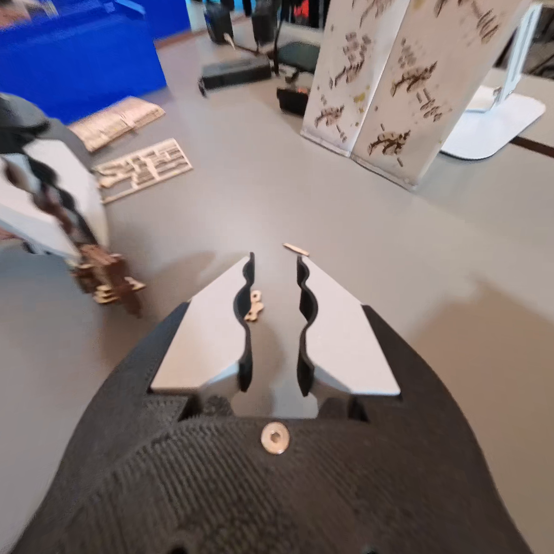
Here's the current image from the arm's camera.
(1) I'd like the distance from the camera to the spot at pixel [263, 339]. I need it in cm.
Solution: 18.1 cm.
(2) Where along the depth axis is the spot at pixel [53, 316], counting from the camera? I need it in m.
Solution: 0.212 m.
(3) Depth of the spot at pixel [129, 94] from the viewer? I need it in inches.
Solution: 17.7 in.
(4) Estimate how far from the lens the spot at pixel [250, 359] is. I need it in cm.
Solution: 7.8 cm.
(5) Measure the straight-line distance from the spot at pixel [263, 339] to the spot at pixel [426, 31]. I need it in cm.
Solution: 28.8 cm.
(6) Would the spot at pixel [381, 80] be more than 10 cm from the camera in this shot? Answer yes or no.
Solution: Yes.
